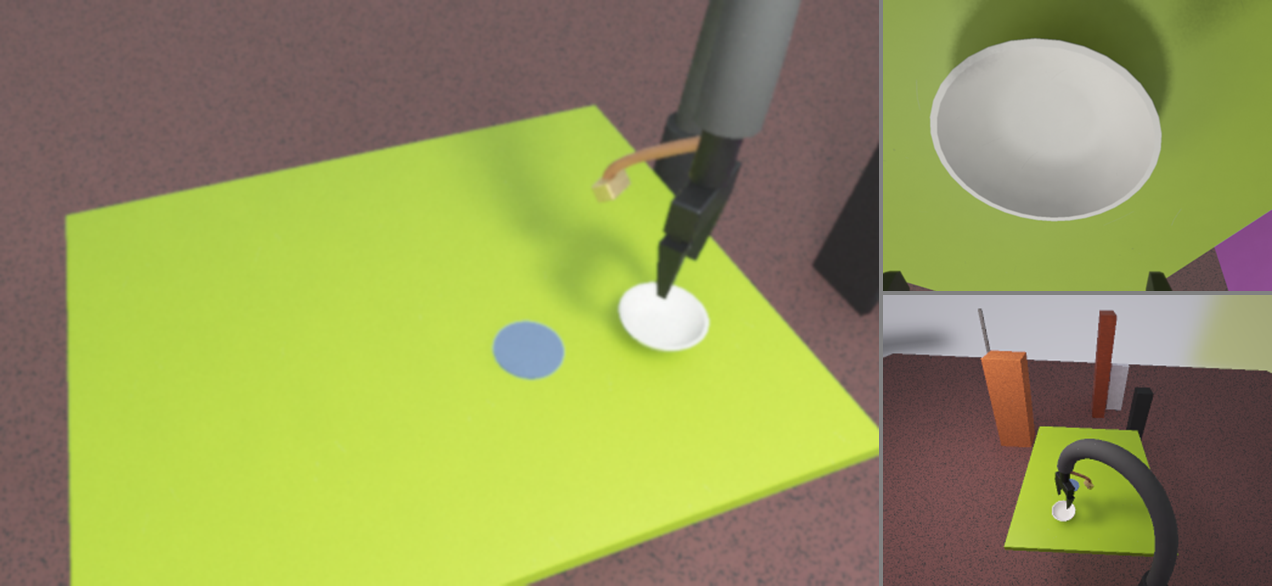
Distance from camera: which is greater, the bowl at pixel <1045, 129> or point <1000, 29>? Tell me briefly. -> The bowl at pixel <1045, 129> is farther.
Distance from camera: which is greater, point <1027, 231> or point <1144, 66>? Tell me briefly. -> Point <1027, 231> is farther.
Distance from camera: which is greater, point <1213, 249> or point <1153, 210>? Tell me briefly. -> Point <1213, 249> is farther.
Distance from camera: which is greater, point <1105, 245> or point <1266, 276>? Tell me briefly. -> Point <1266, 276> is farther.
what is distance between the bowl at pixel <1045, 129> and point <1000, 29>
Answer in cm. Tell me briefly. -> I'd say 5.8cm.
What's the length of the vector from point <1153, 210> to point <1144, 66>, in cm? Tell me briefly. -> Around 10.9cm, point to point.
